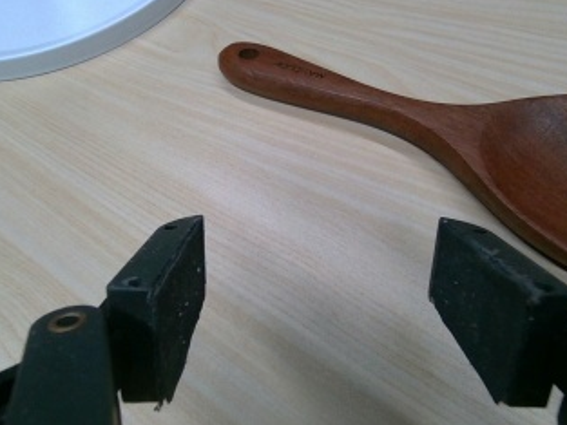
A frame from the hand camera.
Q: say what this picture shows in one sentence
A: A close-up from a gripper camera with two black jaws open in front of a dark brown wooden spoon, with the rim of a pale round object in the corner.
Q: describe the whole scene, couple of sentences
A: Two dark gripper jaws come in from the bottom left and right, open with nothing between them. Beyond them a reddish-brown wooden spoon or ladle lies with its handle pointing left and its bowl cut off at the right edge. Part of a round white or pale grey item shows at the top left.
Q: What depth would a depth sensor at the camera report for the spoon at (457, 113) in cm?
A: 15
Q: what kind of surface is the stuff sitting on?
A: Light wood-grain tabletop
